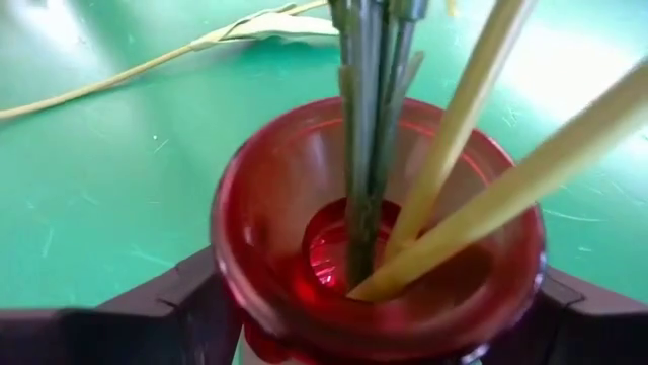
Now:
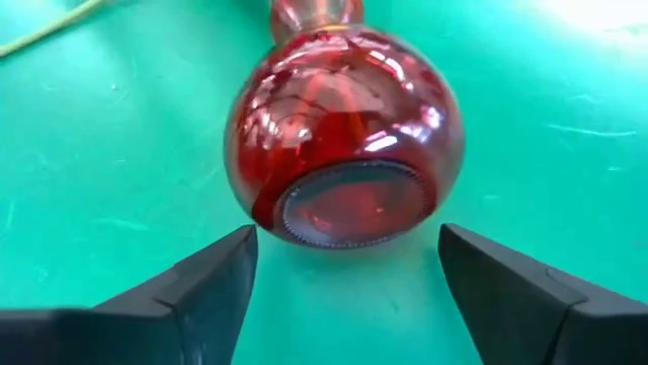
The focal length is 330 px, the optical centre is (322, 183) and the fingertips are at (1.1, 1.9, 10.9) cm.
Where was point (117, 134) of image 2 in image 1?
[155, 177]
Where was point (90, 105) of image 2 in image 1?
[133, 151]
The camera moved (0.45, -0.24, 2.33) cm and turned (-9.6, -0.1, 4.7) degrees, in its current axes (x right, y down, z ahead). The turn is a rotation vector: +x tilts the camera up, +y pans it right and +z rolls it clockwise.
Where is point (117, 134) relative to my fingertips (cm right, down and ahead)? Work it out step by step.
Match in image 1: (155, 177)
Lens distortion: small
Corrected for the turn = (155, 177) rotated by (9.6, 0.1, -4.7) degrees = (151, 135)
Disparity in x = 151 - 117 = 34 px
Pixels from centre = 151 - 322 = -171 px
Depth = (focal length · move right - pixels from centre · move ahead) / disparity = (330 · 0.45 - (-171) · 2.33) / 34 = (148.5 - (-398.43)) / 34 = 546.93 / 34 = 16.1 cm
Right of the camera = (x - centre x) · depth / focal length = (117 - 322) · 16.1 / 330 = -10.0 cm
Down from the camera = (y - centre y) · depth / focal length = (134 - 183) · 16.1 / 330 = -2.4 cm
Offset = (right, down, depth) - fingertips = (-10.0, -2.4, 16.1) - (1.1, 1.9, 10.9) = (-11.1, -4.3, 5.2) cm
Is that point where the fingertips would close? no
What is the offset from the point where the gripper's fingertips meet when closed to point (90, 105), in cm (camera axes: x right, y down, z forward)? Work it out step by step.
Match in image 1: (133, 151)
Lens distortion: small
Corrected for the turn = (133, 151) rotated by (9.6, 0.1, -4.7) degrees = (124, 110)
Disparity in x = 124 - 90 = 34 px
Pixels from centre = 124 - 322 = -198 px
Depth = (focal length · move right - pixels from centre · move ahead) / disparity = (330 · 0.45 - (-198) · 2.33) / 34 = (148.5 - (-461.34)) / 34 = 609.84 / 34 = 17.9 cm
Right of the camera = (x - centre x) · depth / focal length = (90 - 322) · 17.9 / 330 = -12.6 cm
Down from the camera = (y - centre y) · depth / focal length = (105 - 183) · 17.9 / 330 = -4.2 cm
Offset = (right, down, depth) - fingertips = (-12.6, -4.2, 17.9) - (1.1, 1.9, 10.9) = (-13.7, -6.1, 7.0) cm
Is that point where the fingertips would close? no
